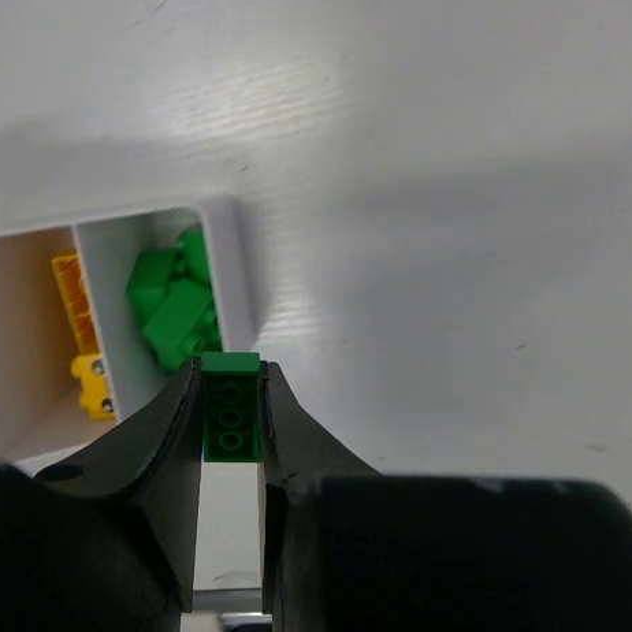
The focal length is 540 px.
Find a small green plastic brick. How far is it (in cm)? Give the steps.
Position in the image: (230, 372)
Edges: (231, 353), (231, 461)
Size in the image = 461 - 353 = 108 px
Physical size ~ 3.2 cm
Depth = focal length * physical size / size in the image = 540 * 3.2 / 108 = 16.0 cm
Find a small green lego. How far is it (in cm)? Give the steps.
Position in the image: (181, 330)
Edges: (147, 339), (214, 306)
Size in the image = sqrt((214 - 147)**2 + (339 - 306)**2) = 75 px
Physical size ~ 3.3 cm
Depth = focal length * physical size / size in the image = 540 * 3.3 / 75 = 23.8 cm
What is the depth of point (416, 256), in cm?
28.1
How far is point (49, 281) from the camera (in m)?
0.28
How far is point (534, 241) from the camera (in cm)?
27.0
